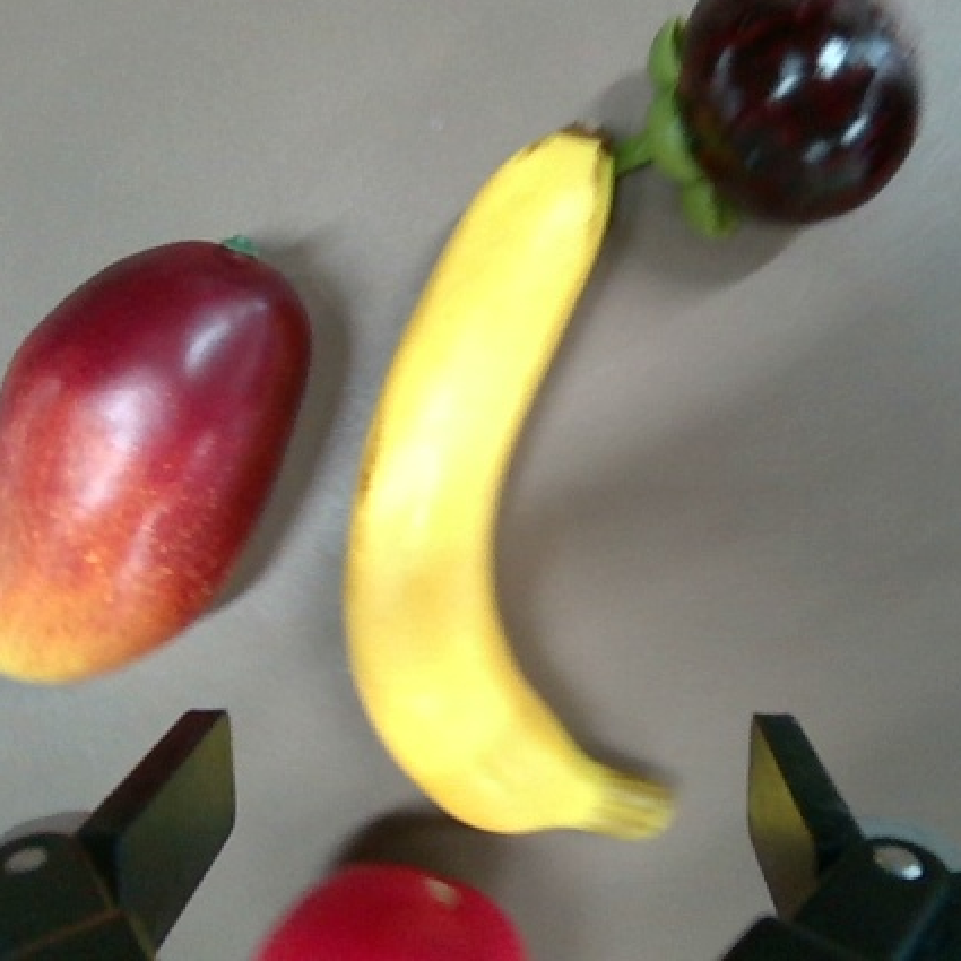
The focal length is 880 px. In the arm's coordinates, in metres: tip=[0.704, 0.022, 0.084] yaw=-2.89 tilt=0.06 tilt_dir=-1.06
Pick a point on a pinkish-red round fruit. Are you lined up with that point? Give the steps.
Pinkish-red round fruit: at (392, 919)
Going straight down, the gripper lands at: (509, 662)
Offset right in the picture ~ -0.029 m
Offset up in the picture ~ -0.058 m
Picture right, in the arm's axes = (cos(yaw), sin(yaw)) = (cos(-2.89), sin(-2.89)) = (-0.969, -0.249)
Picture up, in the arm's axes = (-sin(yaw), cos(yaw)) = (0.249, -0.969)
Move = offset right * picture right + offset up * picture up = -0.029 * (-0.969, -0.249) + (-0.058) * (0.249, -0.969) = (0.014, 0.063) m
New position = tip + move = (0.704, 0.022) + (0.014, 0.063) = (0.718, 0.085) m
Distance to move = sqrt(0.014**2 + 0.063**2) = 0.065 m
Lined up (within 0.02 m)? 0.065 >= 0.02, so no
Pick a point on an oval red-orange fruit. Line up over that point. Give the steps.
Oval red-orange fruit: at (134, 464)
Going straight down, the gripper lands at: (509, 662)
Offset right in the picture ~ -0.081 m
Offset up in the picture ~ 0.055 m
Picture right, in the arm's axes = (cos(yaw), sin(yaw)) = (cos(-2.89), sin(-2.89)) = (-0.969, -0.249)
Picture up, in the arm's axes = (-sin(yaw), cos(yaw)) = (0.249, -0.969)
Move = offset right * picture right + offset up * picture up = -0.081 * (-0.969, -0.249) + 0.055 * (0.249, -0.969) = (0.092, -0.033) m
New position = tip + move = (0.704, 0.022) + (0.092, -0.033) = (0.796, -0.011) m
Distance to move = sqrt(0.092**2 + (-0.033)**2) = 0.098 m
Lined up to begin with (within 0.02 m)? 0.098 >= 0.02, so no
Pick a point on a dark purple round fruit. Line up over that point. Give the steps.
Dark purple round fruit: at (799, 91)
Going straight down, the gripper lands at: (509, 662)
Offset right in the picture ~ 0.067 m
Offset up in the picture ~ 0.133 m
Picture right, in the arm's axes = (cos(yaw), sin(yaw)) = (cos(-2.89), sin(-2.89)) = (-0.969, -0.249)
Picture up, in the arm's axes = (-sin(yaw), cos(yaw)) = (0.249, -0.969)
Move = offset right * picture right + offset up * picture up = 0.067 * (-0.969, -0.249) + 0.133 * (0.249, -0.969) = (-0.032, -0.146) m
New position = tip + move = (0.704, 0.022) + (-0.032, -0.146) = (0.672, -0.124) m
Distance to move = sqrt((-0.032)**2 + (-0.146)**2) = 0.149 m
Lined up to begin with (within 0.02 m)? 0.149 >= 0.02, so no
